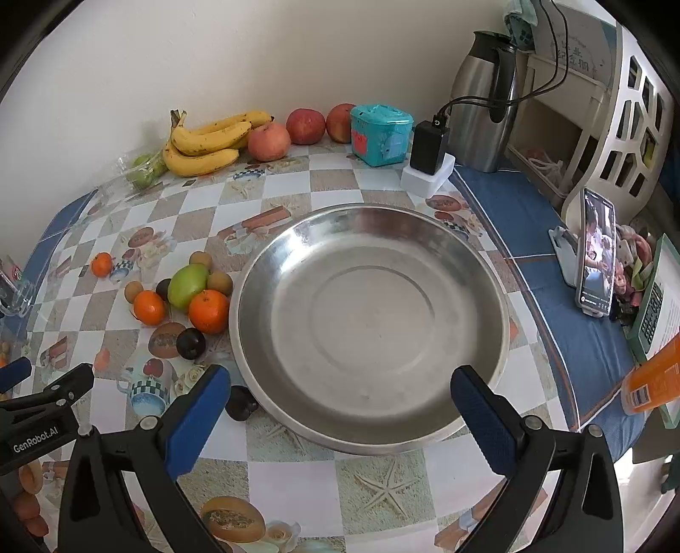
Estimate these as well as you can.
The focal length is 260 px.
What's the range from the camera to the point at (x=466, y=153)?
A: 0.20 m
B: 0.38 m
B
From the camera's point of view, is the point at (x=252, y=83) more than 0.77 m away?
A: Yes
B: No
B
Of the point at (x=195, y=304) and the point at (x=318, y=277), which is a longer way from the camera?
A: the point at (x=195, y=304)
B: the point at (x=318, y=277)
B
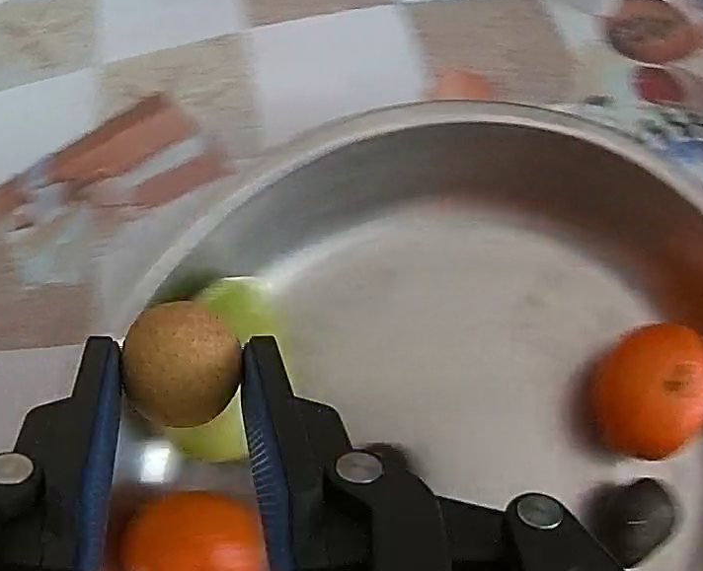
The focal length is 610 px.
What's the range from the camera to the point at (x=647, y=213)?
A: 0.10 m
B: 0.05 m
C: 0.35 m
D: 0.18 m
D
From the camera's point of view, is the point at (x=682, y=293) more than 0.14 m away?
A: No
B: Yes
B
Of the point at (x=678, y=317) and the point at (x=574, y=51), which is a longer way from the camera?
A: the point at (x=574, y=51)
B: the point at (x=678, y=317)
A
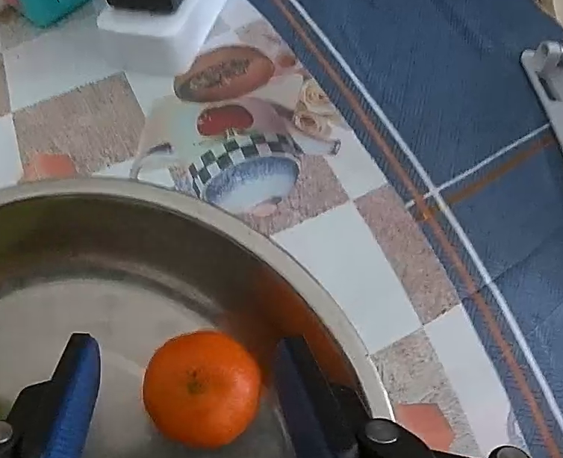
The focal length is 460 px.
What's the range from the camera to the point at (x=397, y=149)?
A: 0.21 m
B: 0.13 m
A
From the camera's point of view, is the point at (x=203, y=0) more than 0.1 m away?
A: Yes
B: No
A
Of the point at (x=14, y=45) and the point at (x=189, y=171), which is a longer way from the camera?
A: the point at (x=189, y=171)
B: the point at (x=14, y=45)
B
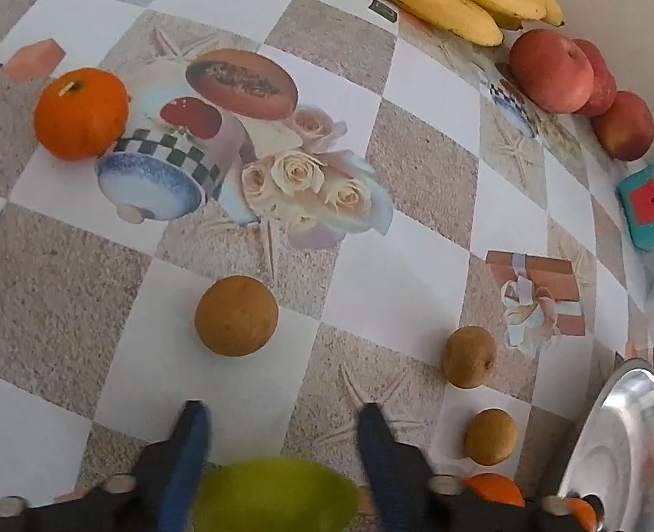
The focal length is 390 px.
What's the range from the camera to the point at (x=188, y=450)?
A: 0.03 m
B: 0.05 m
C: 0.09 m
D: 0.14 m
C
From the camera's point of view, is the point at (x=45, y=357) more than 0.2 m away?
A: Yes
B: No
B
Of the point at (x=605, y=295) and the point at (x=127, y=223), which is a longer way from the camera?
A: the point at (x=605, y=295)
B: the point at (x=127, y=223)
A
